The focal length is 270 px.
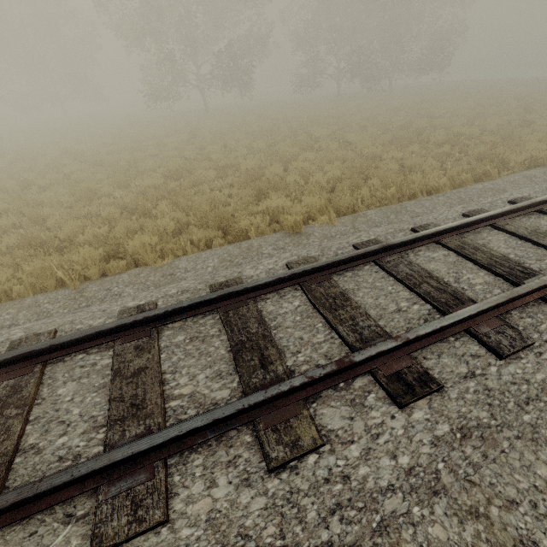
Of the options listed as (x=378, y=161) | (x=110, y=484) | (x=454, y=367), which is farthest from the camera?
(x=378, y=161)

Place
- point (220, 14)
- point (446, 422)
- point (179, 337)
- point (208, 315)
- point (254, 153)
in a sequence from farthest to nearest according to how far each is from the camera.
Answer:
point (220, 14)
point (254, 153)
point (208, 315)
point (179, 337)
point (446, 422)

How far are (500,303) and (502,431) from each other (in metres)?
1.37

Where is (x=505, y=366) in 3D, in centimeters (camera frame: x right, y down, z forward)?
(225, 90, 265)

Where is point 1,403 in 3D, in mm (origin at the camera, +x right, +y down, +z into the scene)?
(-2650, 1269, 2662)

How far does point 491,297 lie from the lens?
308 centimetres

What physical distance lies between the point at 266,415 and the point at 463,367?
6.46 ft

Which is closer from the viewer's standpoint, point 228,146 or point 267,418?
point 267,418

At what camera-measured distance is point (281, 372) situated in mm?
2711

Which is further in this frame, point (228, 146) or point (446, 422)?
point (228, 146)

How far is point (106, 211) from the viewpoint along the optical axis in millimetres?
7293

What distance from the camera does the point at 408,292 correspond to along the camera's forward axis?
3.61 meters

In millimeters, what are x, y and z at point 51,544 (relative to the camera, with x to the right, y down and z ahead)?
(-1493, 1821, 1841)

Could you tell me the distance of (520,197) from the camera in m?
5.56

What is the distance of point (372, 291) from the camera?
12.0 feet

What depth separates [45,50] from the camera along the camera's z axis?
32312 millimetres

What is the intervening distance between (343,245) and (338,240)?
0.29 meters

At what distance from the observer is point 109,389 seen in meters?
2.71

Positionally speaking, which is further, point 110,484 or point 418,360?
point 418,360

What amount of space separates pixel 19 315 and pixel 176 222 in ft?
11.9

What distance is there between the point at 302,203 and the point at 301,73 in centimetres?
3090

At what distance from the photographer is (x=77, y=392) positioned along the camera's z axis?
9.04 ft
